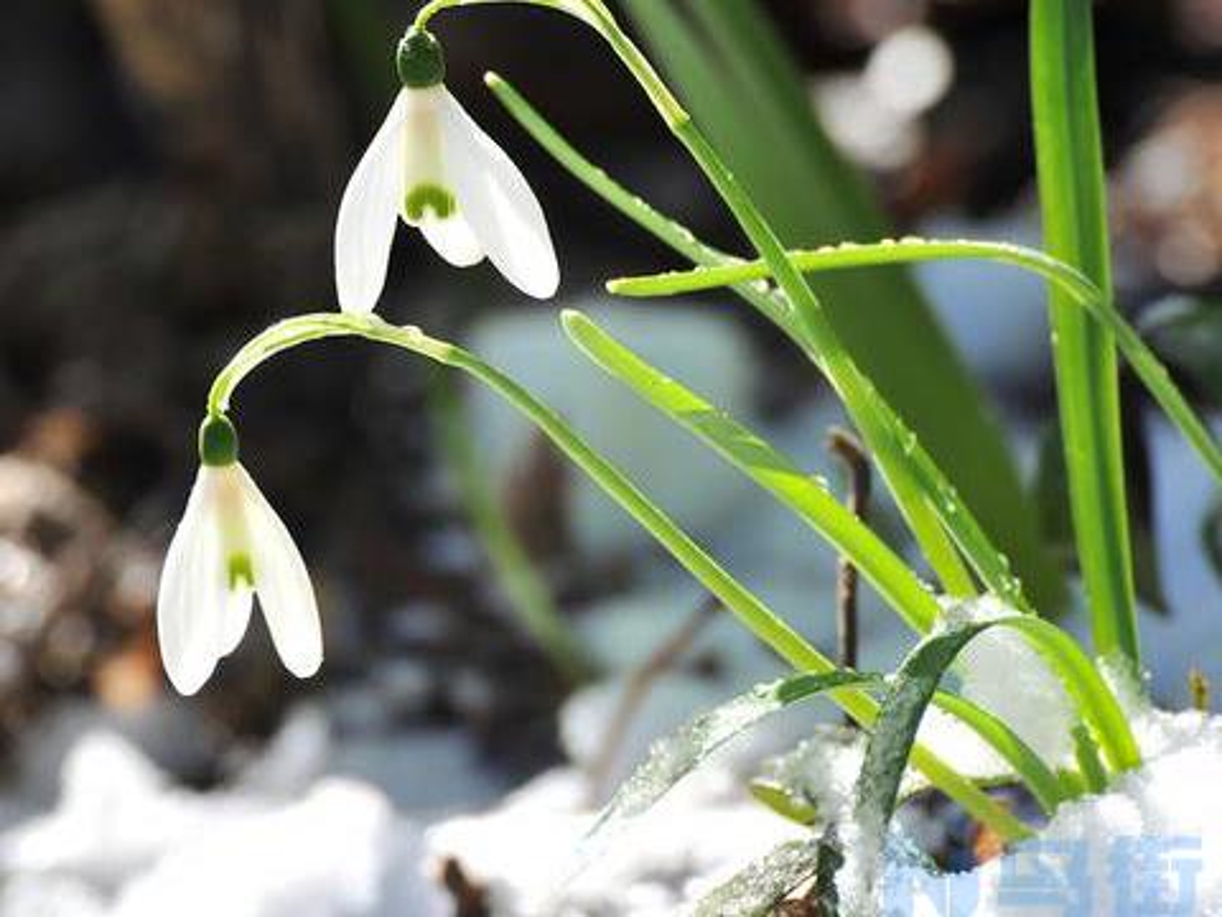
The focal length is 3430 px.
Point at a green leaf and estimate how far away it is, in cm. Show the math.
Pixel: (905, 467)
Edge pixels: (492, 75), (1027, 610)
Size in the image = √((1027 − 492)² + (610 − 75)²) = 757 px
True size ≈ 7.9 cm
Distance = focal length × true size / size in the image = 3430 × 7.9 / 757 = 35.8 cm
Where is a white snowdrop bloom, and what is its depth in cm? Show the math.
Pixel: (439, 192)
Edge pixels: (400, 44), (528, 294)
Size in the image = √((528 − 400)² + (294 − 44)²) = 281 px
True size ≈ 2.7 cm
Distance = focal length × true size / size in the image = 3430 × 2.7 / 281 = 33.0 cm
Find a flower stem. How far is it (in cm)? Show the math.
Pixel: (614, 490)
Edge pixels: (286, 322), (1027, 834)
Size in the image = √((1027 − 286)² + (834 − 322)²) = 901 px
True size ≈ 9.1 cm
Distance = focal length × true size / size in the image = 3430 × 9.1 / 901 = 34.6 cm
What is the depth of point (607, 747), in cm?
48.9
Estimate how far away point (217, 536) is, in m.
0.330
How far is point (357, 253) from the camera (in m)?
0.330
